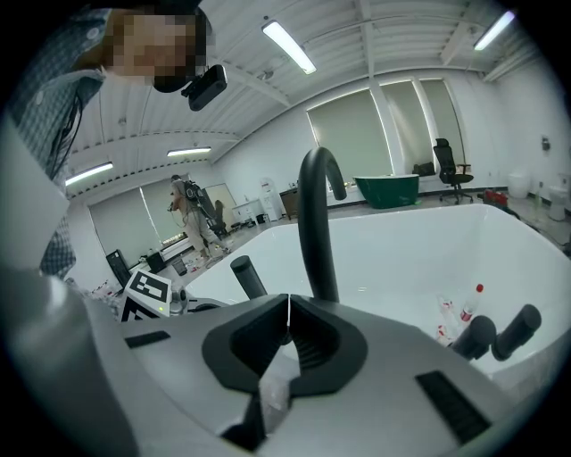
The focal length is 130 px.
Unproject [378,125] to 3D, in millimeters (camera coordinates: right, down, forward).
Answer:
(2052, -2284, 2227)

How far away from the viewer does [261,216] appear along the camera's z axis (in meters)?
4.363

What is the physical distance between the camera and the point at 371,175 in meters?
2.779

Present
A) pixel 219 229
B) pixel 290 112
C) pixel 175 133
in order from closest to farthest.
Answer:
pixel 175 133 → pixel 290 112 → pixel 219 229

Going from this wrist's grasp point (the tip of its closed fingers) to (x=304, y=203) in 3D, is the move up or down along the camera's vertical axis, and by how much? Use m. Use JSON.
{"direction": "up", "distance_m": 0.074}

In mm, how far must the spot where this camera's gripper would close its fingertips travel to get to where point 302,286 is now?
876

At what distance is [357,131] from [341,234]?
10.262ft

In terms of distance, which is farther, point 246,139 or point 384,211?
point 246,139

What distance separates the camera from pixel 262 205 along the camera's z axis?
453.1 cm

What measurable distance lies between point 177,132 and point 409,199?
5.058 metres

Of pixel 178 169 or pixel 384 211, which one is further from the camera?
pixel 178 169

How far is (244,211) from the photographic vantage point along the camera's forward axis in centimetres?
440.5

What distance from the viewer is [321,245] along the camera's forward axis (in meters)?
0.120

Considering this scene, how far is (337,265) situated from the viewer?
81.2 centimetres

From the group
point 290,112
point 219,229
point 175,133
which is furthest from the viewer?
point 219,229

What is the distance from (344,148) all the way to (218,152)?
13.692 feet

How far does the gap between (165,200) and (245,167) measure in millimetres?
3021

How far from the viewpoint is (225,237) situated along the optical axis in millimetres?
4001

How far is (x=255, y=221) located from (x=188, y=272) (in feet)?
8.314

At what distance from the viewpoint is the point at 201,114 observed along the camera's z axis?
6.674 ft

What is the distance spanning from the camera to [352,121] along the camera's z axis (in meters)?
2.454

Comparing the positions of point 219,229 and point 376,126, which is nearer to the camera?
point 376,126

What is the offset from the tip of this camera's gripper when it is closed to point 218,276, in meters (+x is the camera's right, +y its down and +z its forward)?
(-0.358, 0.206, 0.537)

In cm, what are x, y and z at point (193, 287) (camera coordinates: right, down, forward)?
(-46.7, 30.1, 55.7)

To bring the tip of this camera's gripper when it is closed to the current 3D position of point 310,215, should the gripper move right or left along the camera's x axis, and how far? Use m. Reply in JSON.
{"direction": "right", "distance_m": 0.028}

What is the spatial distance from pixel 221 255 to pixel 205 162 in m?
4.071

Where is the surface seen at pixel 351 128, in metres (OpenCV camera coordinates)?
(1.509, -2.289, 2.536)
